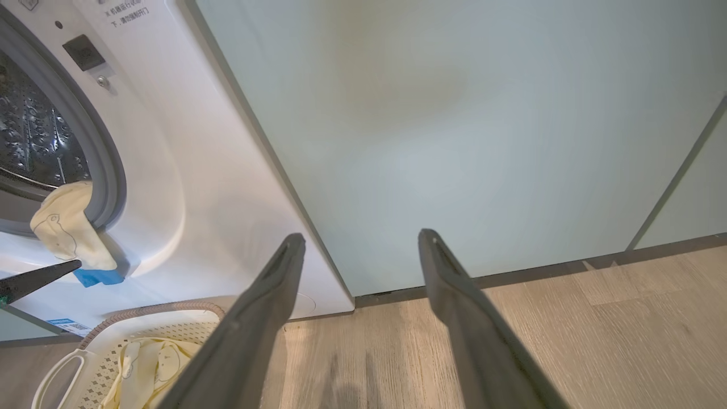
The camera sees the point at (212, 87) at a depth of 213 mm.
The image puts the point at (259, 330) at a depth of 71 mm.
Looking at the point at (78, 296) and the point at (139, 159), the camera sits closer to the point at (139, 159).
